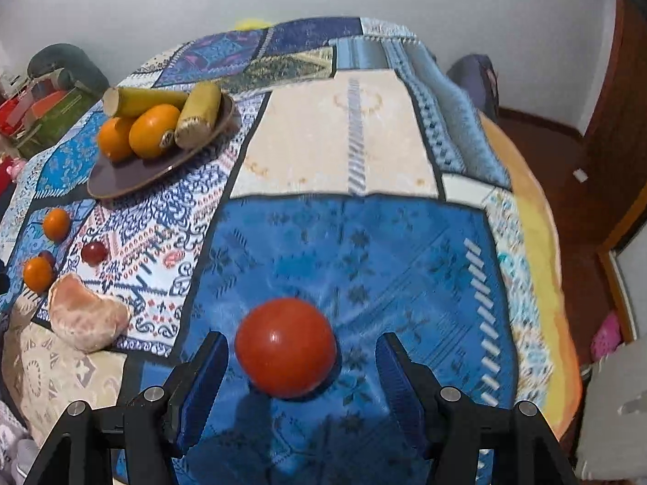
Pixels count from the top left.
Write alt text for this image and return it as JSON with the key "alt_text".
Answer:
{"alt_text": "A black two-fingered gripper over a patchwork-patterned tablecloth, with a round red object between its fingers and a plate of orange and yellow items behind."}
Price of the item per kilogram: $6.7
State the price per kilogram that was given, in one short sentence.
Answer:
The price given is $6.7 per kilogram.
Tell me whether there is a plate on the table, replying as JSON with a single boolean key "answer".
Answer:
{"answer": true}
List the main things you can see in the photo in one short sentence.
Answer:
I can see a round red object, a plate of orange and yellow items, some small round fruits, a peeled segment-like piece, a patterned tablecloth and two black gripper fingers.
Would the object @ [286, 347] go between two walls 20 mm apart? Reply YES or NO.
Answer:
NO
